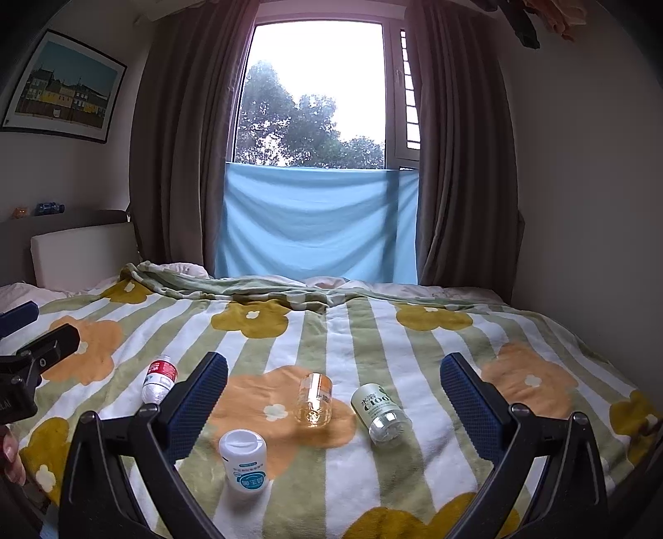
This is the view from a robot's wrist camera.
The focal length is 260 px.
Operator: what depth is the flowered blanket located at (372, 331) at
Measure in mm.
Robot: 645 millimetres.
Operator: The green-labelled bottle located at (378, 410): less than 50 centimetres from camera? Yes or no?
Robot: Yes.
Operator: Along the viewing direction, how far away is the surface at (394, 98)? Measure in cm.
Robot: 112.7 centimetres.
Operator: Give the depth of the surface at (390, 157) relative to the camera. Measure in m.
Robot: 1.209 metres.
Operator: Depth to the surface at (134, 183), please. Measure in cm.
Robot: 92.3 centimetres.
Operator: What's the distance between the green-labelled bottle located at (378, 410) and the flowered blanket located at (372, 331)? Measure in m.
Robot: 0.327 metres.
